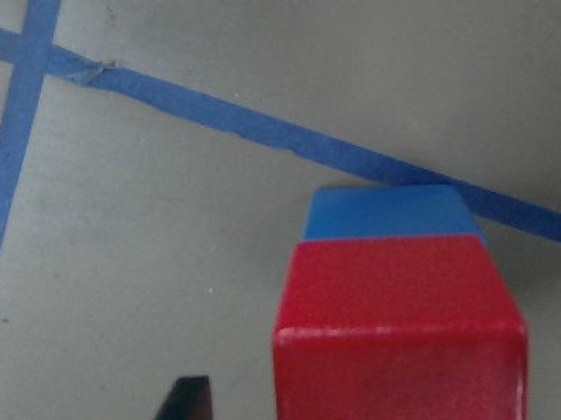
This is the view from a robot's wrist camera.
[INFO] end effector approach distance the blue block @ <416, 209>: 38 mm
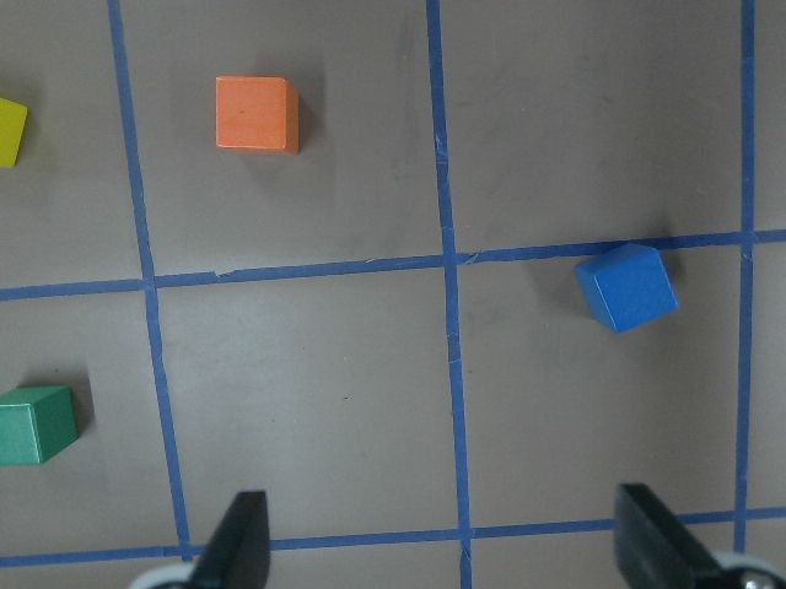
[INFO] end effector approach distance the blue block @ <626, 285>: 253 mm
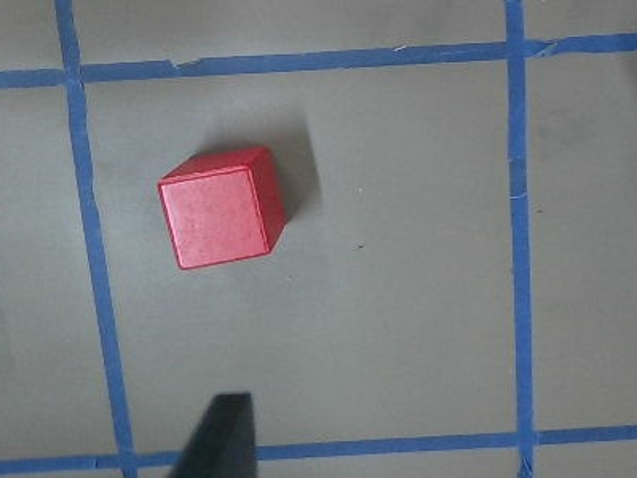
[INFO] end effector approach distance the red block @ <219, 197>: 216 mm
